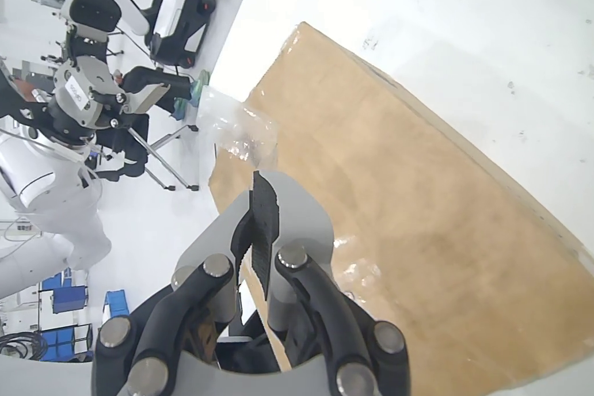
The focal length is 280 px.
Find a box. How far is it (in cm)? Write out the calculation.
Pixel: (419, 256)
Edge pixels: (325, 35), (533, 380)
Apparent span = sqrt((533 - 325)^2 + (380 - 35)^2) = 403 px
Real span: about 26.3 cm
Depth = focal length * real span / apparent span = 280 * 26.3 / 403 = 18.3 cm
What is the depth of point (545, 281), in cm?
11.8
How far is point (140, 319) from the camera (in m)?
0.075
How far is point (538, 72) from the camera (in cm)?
23.2
